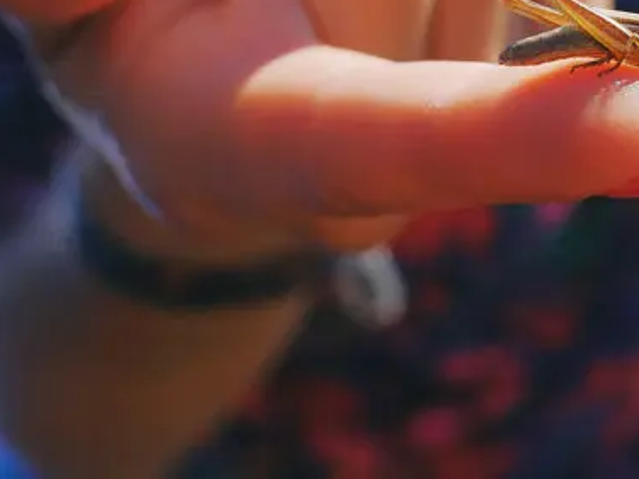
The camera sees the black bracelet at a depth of 0.388 m.
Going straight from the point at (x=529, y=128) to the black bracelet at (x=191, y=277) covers 0.116 m.
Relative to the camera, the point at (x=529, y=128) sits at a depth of 0.305 m.
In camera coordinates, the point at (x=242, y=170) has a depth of 0.324 m.
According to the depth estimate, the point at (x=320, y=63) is 0.317 m from the camera.
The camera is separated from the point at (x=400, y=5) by 0.340 m.
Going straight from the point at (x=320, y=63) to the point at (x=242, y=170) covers 0.025 m.
